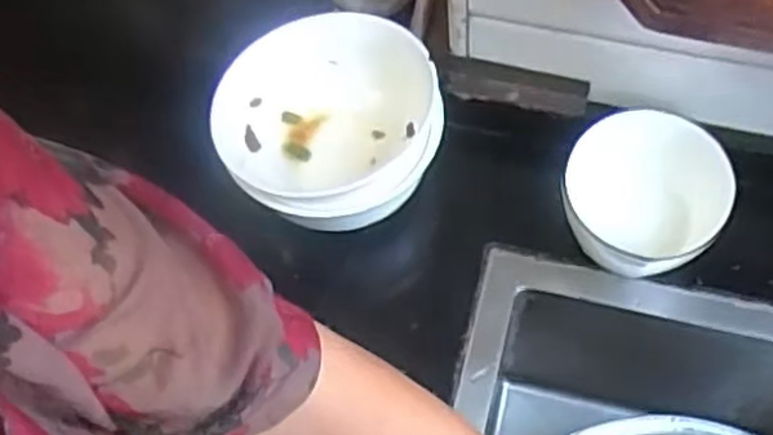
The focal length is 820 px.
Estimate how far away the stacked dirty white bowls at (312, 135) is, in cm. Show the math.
Endpoints: (209, 121), (444, 121)
Actual span: about 16.3 cm
Apparent span = 444 - 209 = 235 px
Distance = focal length * actual span / apparent span = 820 * 16.3 / 235 = 56.9 cm
